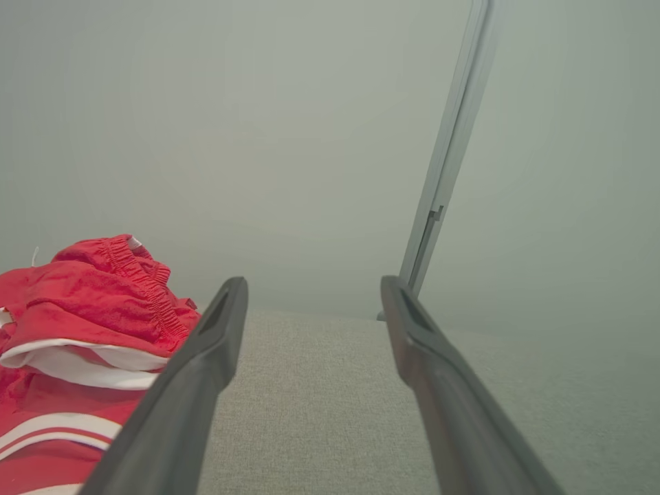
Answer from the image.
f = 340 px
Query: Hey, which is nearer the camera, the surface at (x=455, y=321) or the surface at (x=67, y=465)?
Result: surface at (x=67, y=465)
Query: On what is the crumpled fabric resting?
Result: On the grey textured surface.
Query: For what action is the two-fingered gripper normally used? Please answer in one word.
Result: Grasping
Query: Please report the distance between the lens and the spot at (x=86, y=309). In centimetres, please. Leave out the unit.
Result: 23.5
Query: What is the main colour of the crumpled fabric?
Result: The crumpled fabric is mainly red.
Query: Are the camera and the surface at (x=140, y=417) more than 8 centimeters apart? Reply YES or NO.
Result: NO
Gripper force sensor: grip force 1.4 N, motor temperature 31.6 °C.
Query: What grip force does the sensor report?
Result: The sensor reports a grip force of 1.4 N.
